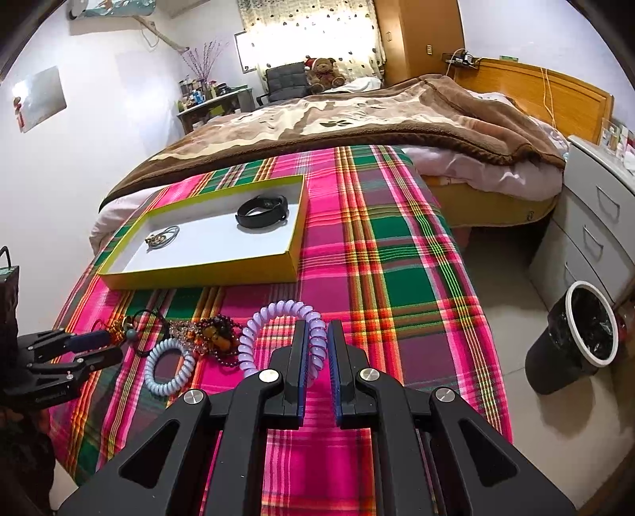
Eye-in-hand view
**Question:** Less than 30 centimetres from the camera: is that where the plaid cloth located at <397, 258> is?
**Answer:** Yes.

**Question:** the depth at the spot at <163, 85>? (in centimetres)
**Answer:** 155.6

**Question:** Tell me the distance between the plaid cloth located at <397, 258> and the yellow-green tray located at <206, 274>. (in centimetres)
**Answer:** 17.2

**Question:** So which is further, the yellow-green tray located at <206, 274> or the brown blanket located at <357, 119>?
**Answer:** brown blanket

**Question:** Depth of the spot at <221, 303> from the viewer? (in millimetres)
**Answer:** 207

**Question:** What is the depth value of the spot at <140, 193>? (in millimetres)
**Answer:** 616

